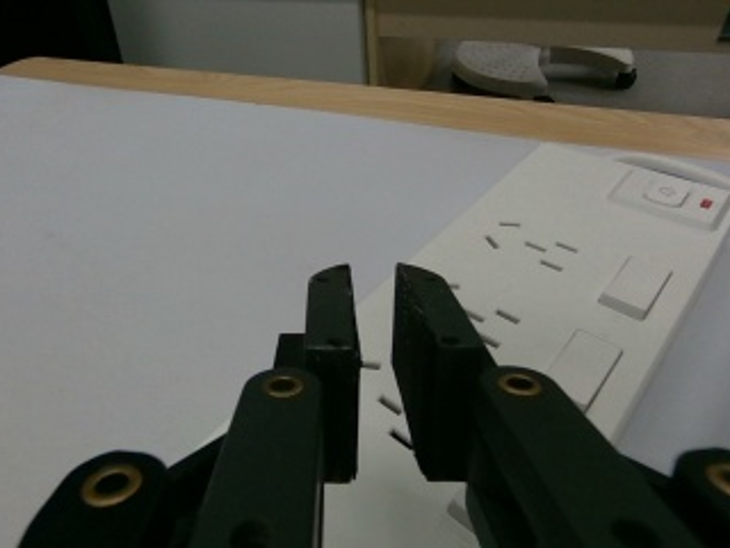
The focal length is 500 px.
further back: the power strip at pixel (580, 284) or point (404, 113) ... point (404, 113)
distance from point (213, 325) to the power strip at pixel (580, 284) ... 5.5 inches
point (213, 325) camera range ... 8.0 inches
